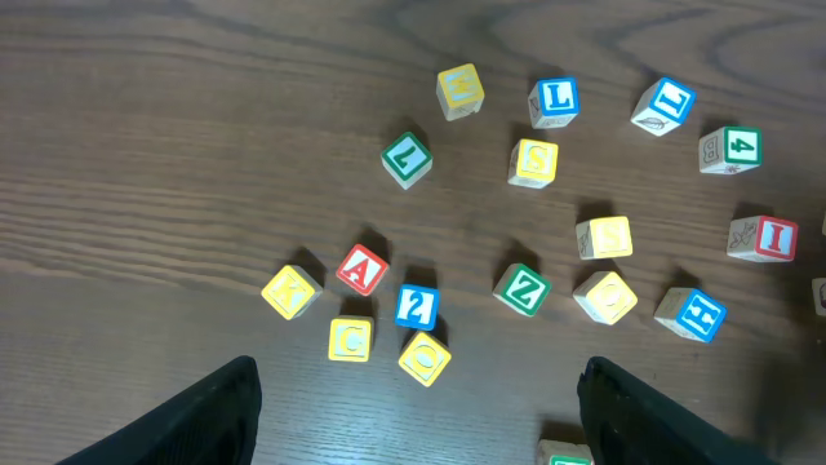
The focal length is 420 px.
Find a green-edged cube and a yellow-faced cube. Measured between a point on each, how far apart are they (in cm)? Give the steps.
Green-edged cube: at (405, 156), depth ≈ 32.5 cm
Yellow-faced cube: at (426, 355), depth ≈ 30.9 cm
Difference in the image plane ≈ 15.0 cm
Depth difference = 32.5 − 30.9 = 1.6 cm
Distance = √(difference in the image plane² + depth difference²) = √(15.0² + 1.6²) = 15.1 cm
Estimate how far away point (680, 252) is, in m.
0.348
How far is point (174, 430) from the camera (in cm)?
6.4
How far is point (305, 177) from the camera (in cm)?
35.3
